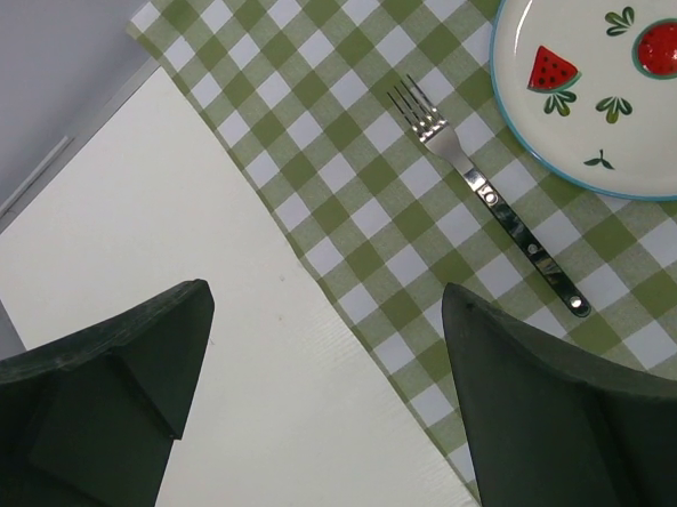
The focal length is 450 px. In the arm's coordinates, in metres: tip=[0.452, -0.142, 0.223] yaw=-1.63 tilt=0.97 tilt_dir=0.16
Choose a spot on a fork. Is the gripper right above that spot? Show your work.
Fork: pixel (433, 131)
Spot straight below the gripper: (417, 272)
Error right in the picture ≈ 0.014 m
Error up in the picture ≈ 0.108 m
Picture right, in the arm's axes = (cos(yaw), sin(yaw)) = (cos(-1.63), sin(-1.63)) = (-0.059, -0.998)
Picture up, in the arm's axes = (-sin(yaw), cos(yaw)) = (0.998, -0.059)
Move = error right · picture right + error up · picture up = 0.014 · (-0.059, -0.998) + 0.108 · (0.998, -0.059) = (0.107, -0.020) m
Target = tip + move = (0.452, -0.142) + (0.107, -0.020) = (0.559, -0.162) m
Distance to move = √(0.107² + (-0.020)²) = 0.109 m
Lined up (within 0.02 m)? 0.109 ≥ 0.02, so no
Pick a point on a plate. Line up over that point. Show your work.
Plate: pixel (596, 43)
Spot straight below the gripper: (417, 272)
Error right in the picture ≈ 0.127 m
Error up in the picture ≈ 0.160 m
Picture right, in the arm's axes = (cos(yaw), sin(yaw)) = (cos(-1.63), sin(-1.63)) = (-0.059, -0.998)
Picture up, in the arm's axes = (-sin(yaw), cos(yaw)) = (0.998, -0.059)
Move = error right · picture right + error up · picture up = 0.127 · (-0.059, -0.998) + 0.160 · (0.998, -0.059) = (0.152, -0.136) m
Target = tip + move = (0.452, -0.142) + (0.152, -0.136) = (0.604, -0.278) m
Distance to move = √(0.152² + (-0.136)²) = 0.204 m
Lined up before the move (within 0.02 m)? 0.204 ≥ 0.02, so no
